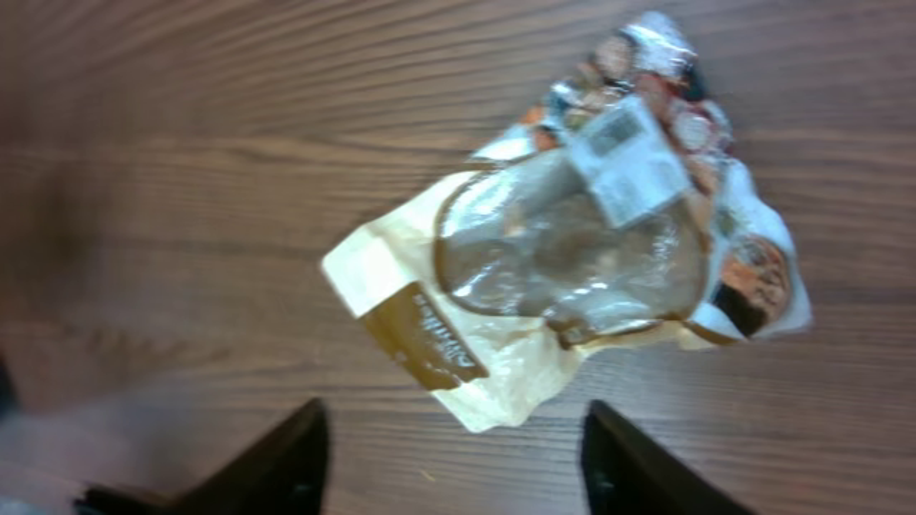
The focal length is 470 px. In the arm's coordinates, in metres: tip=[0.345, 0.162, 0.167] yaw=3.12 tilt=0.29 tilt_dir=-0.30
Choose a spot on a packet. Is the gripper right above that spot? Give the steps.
Packet: pixel (608, 195)
Where the gripper would land: (542, 223)
Error right in the image ≈ 0.031 m
Error up in the image ≈ 0.019 m
Image right, in the arm's axes = (cos(yaw), sin(yaw)) = (cos(3.12), sin(3.12)) = (-1.000, 0.022)
Image up, in the arm's axes = (-sin(yaw), cos(yaw)) = (-0.022, -1.000)
Move = error right * image right + error up * image up = 0.031 * (-1.000, 0.022) + 0.019 * (-0.022, -1.000) = (-0.031, -0.018) m
Target = tip + move = (0.345, 0.162) + (-0.031, -0.018) = (0.314, 0.144) m
Length of the move = sqrt((-0.031)^2 + (-0.018)^2) = 0.036 m
Lined up (within 0.02 m)? 0.036 >= 0.02, so no
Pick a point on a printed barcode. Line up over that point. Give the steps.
Printed barcode: pixel (621, 128)
Where the gripper would land: (542, 223)
Error right in the image ≈ 0.033 m
Error up in the image ≈ 0.049 m
Image right, in the arm's axes = (cos(yaw), sin(yaw)) = (cos(3.12), sin(3.12)) = (-1.000, 0.022)
Image up, in the arm's axes = (-sin(yaw), cos(yaw)) = (-0.022, -1.000)
Move = error right * image right + error up * image up = 0.033 * (-1.000, 0.022) + 0.049 * (-0.022, -1.000) = (-0.034, -0.048) m
Target = tip + move = (0.345, 0.162) + (-0.034, -0.048) = (0.311, 0.114) m
Length of the move = sqrt((-0.034)^2 + (-0.048)^2) = 0.059 m
Lined up already (within 0.02 m)? 0.059 >= 0.02, so no
